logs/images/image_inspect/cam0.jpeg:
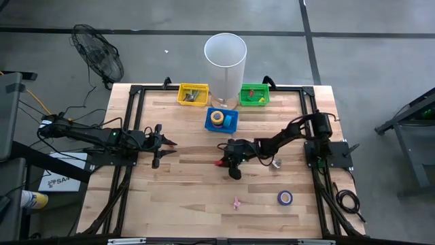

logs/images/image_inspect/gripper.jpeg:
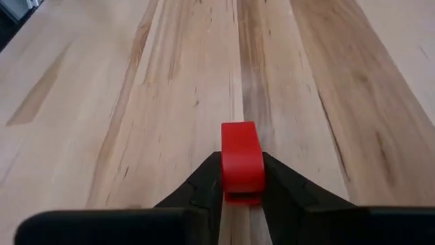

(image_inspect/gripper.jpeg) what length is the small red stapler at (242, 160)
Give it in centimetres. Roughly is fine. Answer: 4 cm
